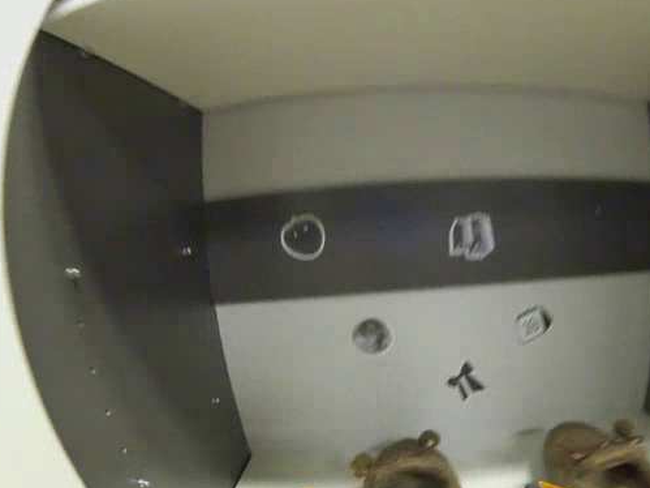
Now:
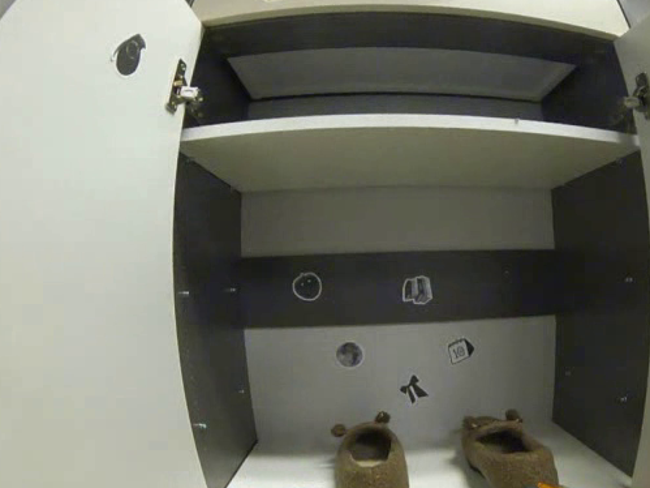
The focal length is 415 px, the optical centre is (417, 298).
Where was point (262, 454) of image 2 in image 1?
[257, 479]
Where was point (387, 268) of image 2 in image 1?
[423, 205]
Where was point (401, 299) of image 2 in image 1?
[447, 251]
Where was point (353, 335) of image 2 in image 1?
[376, 308]
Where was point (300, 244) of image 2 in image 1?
[288, 176]
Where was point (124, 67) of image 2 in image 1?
out of view
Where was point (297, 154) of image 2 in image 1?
[264, 15]
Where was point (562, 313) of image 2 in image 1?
out of view
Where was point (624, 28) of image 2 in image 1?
out of view
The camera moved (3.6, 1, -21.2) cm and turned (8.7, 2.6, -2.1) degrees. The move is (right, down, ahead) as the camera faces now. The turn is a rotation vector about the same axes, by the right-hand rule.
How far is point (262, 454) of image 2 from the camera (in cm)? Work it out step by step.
In image 1: (257, 479)
Lens distortion: too large to triangulate
Depth ≈ 54.4 cm
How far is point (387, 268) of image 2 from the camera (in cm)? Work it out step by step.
In image 1: (423, 205)
Lens distortion: too large to triangulate
Depth ≈ 61.8 cm
